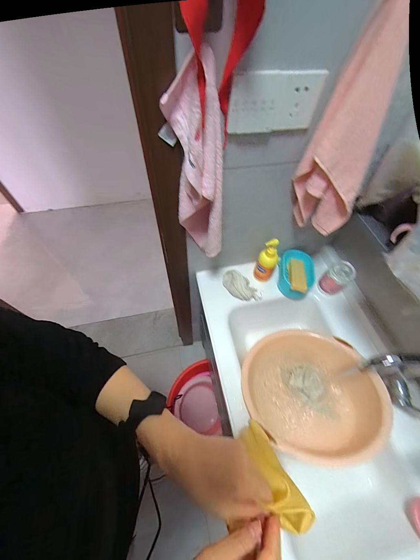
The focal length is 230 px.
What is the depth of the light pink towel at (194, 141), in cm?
47.0
